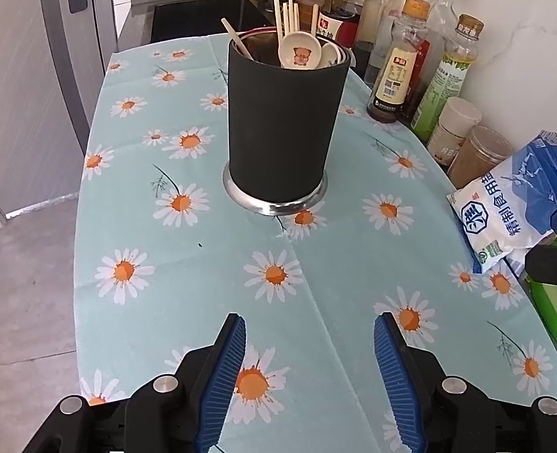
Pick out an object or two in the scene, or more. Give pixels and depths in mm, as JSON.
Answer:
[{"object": "utensil holder", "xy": [282, 127], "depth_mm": 275}]

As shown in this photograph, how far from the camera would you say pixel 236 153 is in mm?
328

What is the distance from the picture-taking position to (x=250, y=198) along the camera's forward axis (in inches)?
13.96

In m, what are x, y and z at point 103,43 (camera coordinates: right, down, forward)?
(-0.665, -0.674, 0.972)

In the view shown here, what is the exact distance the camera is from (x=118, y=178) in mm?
374

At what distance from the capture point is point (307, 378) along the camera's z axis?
0.25 m

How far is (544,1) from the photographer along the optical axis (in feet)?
0.75

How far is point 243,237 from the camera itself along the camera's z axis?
1.095 feet

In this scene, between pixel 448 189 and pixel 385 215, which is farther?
pixel 448 189

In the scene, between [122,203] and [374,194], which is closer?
[122,203]

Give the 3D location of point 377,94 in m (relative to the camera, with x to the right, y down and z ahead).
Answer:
(0.145, -0.199, 0.456)

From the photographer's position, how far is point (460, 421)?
0.06 m

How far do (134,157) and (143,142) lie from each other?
0.103 feet

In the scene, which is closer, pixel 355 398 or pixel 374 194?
pixel 355 398

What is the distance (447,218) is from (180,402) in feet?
1.25

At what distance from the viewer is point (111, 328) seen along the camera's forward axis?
0.26 meters

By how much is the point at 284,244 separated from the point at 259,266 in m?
0.04

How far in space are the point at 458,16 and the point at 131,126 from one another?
51.0 centimetres
